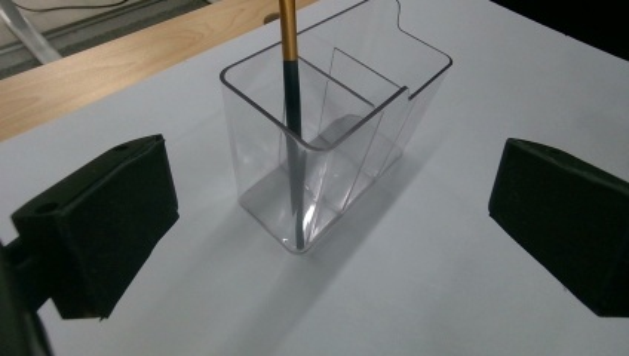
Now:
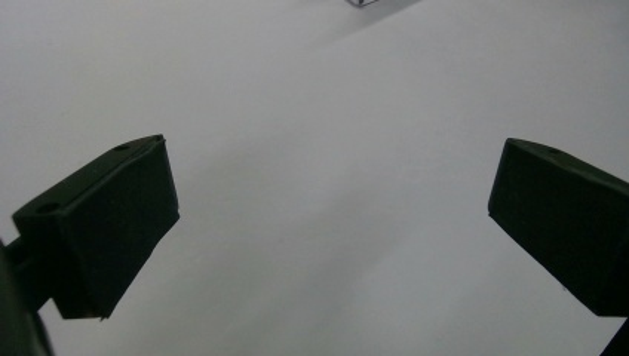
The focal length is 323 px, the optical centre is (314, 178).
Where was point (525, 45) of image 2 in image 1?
[541, 284]
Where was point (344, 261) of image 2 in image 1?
out of view
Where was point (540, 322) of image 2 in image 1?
out of view
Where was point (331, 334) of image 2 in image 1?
out of view
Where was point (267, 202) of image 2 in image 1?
out of view
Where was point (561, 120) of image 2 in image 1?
out of view
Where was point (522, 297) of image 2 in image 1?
out of view
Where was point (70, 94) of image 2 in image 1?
out of view
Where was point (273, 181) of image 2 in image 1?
out of view
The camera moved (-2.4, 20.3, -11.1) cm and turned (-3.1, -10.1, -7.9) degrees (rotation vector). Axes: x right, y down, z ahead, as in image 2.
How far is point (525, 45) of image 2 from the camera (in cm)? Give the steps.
Same point in image 1: (541, 284)
Lens distortion: small
Without the rotation = (541, 284) rotated by (3.1, 10.1, 7.9) degrees = (614, 318)
Disparity in y = 318 − 45 = 273 px
Pixels from centre = 318 − 178 = 140 px
Depth = (focal length × move down − pixels from centre × move ahead) / disparity = (323 × 20.3 − 140 × (-11.1)) / 273 = (6556.9 − (-1554)) / 273 = 8110.9 / 273 = 29.7 cm
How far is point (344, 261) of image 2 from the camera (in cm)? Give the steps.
Same point in image 1: out of view, so can't triangulate
Depth ≈ 18.2 cm
